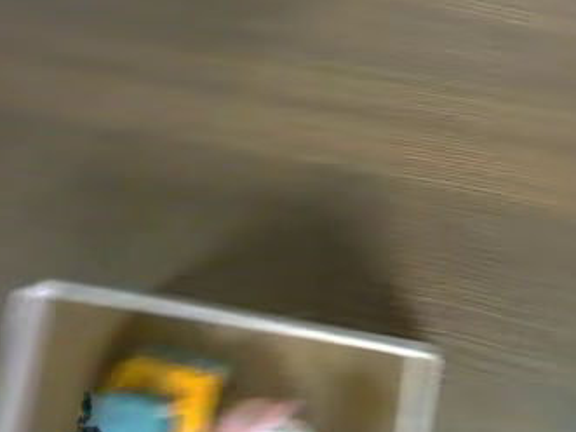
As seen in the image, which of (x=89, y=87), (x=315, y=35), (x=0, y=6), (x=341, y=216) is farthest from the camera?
(x=0, y=6)

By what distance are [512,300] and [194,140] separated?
0.228 metres

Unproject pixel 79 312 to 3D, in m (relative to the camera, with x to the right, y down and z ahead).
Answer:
(-0.102, 0.049, 0.300)

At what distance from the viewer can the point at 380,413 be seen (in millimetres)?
326

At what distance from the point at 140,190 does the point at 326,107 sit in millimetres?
134

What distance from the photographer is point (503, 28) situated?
35.0cm

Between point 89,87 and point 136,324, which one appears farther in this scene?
point 89,87

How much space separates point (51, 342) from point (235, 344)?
0.108m

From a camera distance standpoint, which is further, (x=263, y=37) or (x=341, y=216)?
(x=263, y=37)

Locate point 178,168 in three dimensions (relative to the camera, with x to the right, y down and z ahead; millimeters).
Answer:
(-69, -30, 389)

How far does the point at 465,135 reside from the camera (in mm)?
344

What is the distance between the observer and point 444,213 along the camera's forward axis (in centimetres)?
33.8

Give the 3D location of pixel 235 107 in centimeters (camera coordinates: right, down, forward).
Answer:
(-3.2, -7.1, 38.6)

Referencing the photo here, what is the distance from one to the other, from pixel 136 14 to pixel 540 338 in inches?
13.47

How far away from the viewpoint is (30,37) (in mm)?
436

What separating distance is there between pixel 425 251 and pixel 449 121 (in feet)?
0.276

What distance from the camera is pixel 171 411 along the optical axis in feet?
0.955

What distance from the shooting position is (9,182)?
1.373 feet

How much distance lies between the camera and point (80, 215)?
400mm

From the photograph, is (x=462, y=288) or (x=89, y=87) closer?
(x=462, y=288)

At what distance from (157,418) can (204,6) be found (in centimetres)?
26.9

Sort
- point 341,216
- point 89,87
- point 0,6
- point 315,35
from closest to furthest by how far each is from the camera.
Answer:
point 341,216 < point 315,35 < point 89,87 < point 0,6

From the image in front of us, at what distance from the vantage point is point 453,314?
1.069 feet
